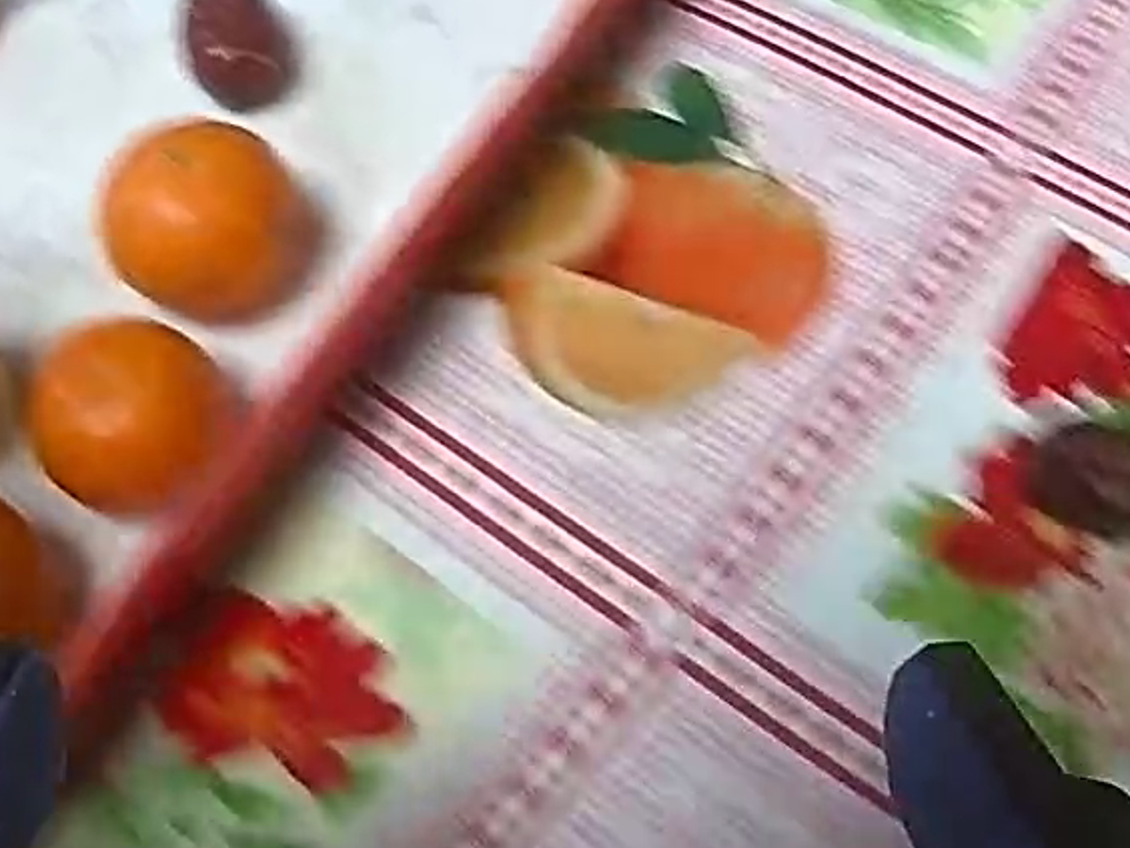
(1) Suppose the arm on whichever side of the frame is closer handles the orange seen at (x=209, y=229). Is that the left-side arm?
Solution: yes
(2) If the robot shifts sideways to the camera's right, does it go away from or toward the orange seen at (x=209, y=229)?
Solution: away from
